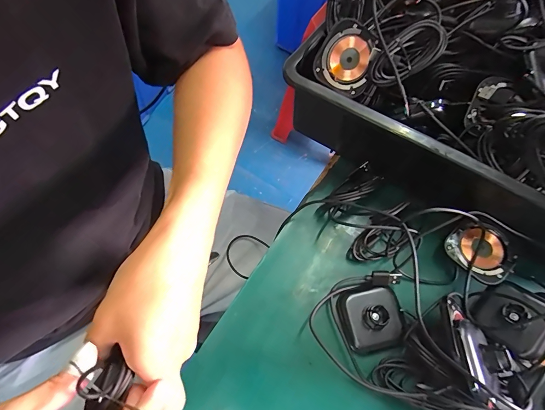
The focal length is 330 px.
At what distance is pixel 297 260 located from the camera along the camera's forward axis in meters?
0.344

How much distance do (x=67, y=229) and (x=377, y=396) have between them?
1.088ft

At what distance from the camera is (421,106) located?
30.3cm

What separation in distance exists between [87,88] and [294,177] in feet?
3.423

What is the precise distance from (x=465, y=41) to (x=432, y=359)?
0.299 metres

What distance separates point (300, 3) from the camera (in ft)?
4.169

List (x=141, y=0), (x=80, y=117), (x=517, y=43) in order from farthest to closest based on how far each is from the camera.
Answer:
1. (x=517, y=43)
2. (x=80, y=117)
3. (x=141, y=0)

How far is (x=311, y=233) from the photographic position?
0.359 meters

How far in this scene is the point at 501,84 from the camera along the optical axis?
0.319 m

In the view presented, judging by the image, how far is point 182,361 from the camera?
0.229 meters

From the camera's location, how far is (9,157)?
0.251m

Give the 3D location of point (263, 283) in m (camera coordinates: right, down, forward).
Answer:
(-0.009, 0.079, 0.334)

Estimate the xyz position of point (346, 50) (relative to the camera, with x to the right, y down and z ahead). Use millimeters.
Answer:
(71, -148, 316)

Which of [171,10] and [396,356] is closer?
[171,10]

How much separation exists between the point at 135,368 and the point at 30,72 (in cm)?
21.1

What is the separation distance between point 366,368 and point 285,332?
0.080 meters

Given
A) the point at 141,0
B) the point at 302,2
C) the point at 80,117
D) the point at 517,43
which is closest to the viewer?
the point at 141,0

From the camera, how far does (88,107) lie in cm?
28.0

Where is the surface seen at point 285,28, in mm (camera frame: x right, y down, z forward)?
(57, -741, 1390)

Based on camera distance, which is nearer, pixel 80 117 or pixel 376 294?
pixel 80 117

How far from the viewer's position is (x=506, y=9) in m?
0.307

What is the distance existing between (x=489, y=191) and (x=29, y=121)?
0.394 m

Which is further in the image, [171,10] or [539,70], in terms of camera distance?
[539,70]
